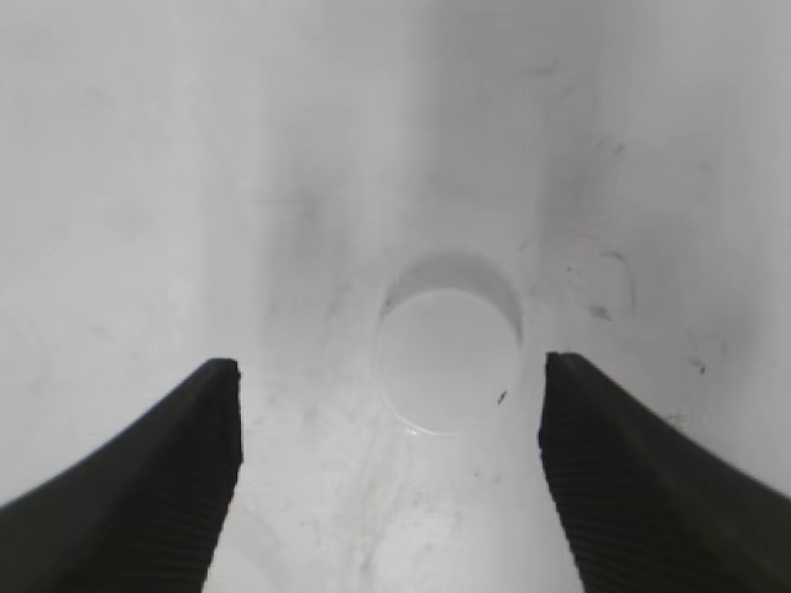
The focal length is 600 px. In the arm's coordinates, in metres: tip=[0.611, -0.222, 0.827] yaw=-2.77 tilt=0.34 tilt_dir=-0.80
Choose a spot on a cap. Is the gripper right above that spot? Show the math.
Cap: pixel (448, 358)
Going straight down, the gripper lands at: (410, 351)
Offset right in the picture ≈ 0.010 m
Offset up in the picture ≈ -0.002 m
Picture right, in the arm's axes = (cos(yaw), sin(yaw)) = (cos(-2.77), sin(-2.77)) = (-0.932, -0.363)
Picture up, in the arm's axes = (-sin(yaw), cos(yaw)) = (0.363, -0.932)
Move = offset right · picture right + offset up · picture up = 0.010 · (-0.932, -0.363) + (-0.002) · (0.363, -0.932) = (-0.010, -0.002) m
Goal = tip + move = (0.611, -0.222) + (-0.010, -0.002) = (0.601, -0.224) m
Length of the move = √((-0.010)² + (-0.002)²) = 0.010 m
Lined up (within 0.02 m)? 0.010 < 0.02, so yes
